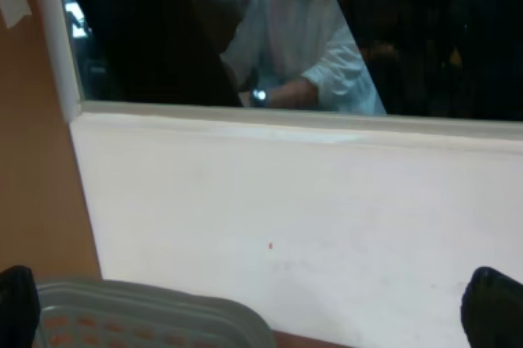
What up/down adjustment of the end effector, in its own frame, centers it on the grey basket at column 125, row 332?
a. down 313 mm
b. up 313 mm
a. down 313 mm
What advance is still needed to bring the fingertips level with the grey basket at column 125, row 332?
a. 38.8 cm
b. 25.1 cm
b. 25.1 cm
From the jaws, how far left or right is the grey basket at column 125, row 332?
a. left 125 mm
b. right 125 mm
a. left 125 mm
